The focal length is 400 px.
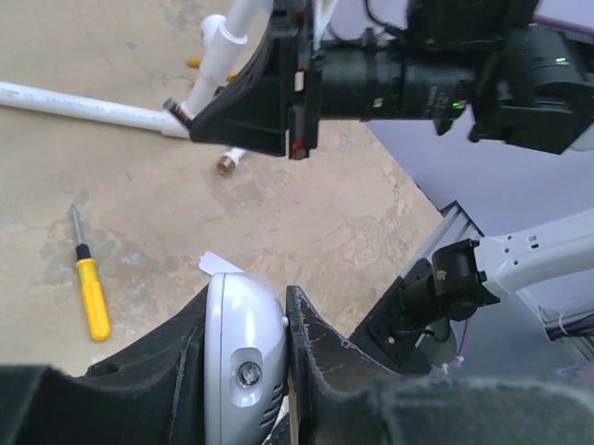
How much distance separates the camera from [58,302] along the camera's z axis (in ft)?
1.225

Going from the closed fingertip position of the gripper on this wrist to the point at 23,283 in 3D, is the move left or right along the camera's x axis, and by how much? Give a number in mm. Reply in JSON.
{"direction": "left", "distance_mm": 246}

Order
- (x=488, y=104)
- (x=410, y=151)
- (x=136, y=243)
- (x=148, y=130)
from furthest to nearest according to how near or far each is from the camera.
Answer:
(x=410, y=151), (x=148, y=130), (x=136, y=243), (x=488, y=104)

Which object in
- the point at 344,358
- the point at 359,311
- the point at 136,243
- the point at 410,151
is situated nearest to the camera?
the point at 344,358

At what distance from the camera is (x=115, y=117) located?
18.95 inches

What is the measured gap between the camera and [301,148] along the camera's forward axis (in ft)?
0.981

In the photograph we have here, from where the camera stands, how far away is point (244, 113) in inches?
11.76

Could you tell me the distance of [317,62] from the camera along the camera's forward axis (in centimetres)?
24.5

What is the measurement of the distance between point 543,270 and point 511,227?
35.3 centimetres

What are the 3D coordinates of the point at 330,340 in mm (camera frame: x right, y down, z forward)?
(8, 27, 91)

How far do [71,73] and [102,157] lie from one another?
132 millimetres

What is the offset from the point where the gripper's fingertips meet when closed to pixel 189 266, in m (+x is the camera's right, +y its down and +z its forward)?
(-0.111, 0.026, 0.314)

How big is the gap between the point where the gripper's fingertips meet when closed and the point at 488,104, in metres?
0.217

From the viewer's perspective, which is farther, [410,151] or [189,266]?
[410,151]

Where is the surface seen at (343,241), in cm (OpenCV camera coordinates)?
(7.0, 2.9, 61.2)

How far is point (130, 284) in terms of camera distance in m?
0.417

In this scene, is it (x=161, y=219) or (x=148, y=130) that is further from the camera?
(x=148, y=130)

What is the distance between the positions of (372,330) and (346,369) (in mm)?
500

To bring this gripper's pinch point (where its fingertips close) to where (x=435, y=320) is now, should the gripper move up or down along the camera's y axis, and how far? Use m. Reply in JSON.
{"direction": "down", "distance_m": 0.113}

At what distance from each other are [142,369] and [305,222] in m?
0.522

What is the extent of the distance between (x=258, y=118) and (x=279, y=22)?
0.242ft

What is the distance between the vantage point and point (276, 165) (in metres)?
0.613

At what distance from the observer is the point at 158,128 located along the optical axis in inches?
20.22

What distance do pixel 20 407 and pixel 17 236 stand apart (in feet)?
1.430

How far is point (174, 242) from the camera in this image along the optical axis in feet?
1.531

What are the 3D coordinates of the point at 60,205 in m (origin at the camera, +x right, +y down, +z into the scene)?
(-0.256, -0.019, 0.417)

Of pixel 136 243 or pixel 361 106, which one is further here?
pixel 136 243
